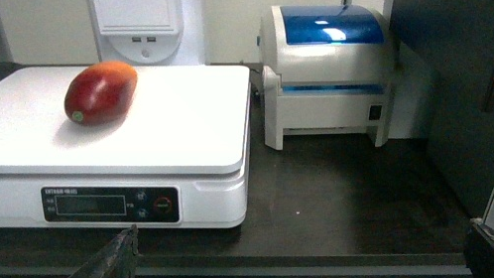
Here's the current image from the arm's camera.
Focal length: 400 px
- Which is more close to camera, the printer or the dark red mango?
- the dark red mango
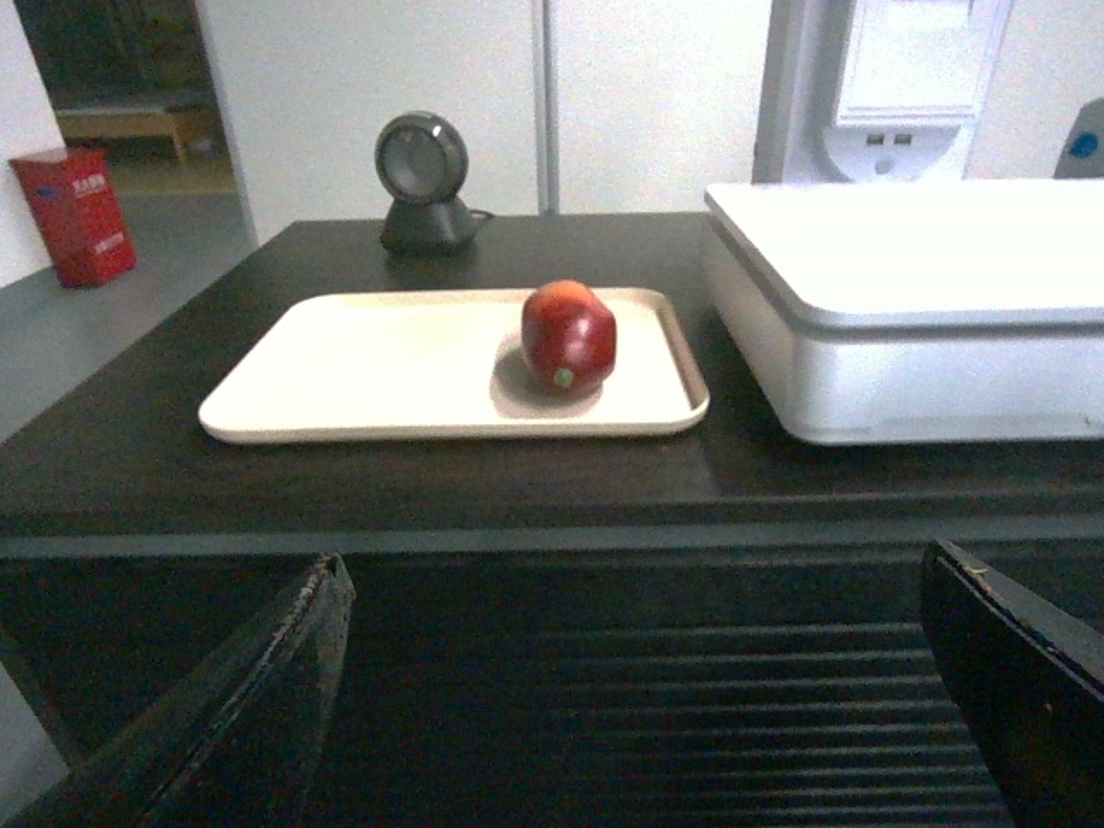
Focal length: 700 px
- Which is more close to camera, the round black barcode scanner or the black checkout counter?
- the black checkout counter
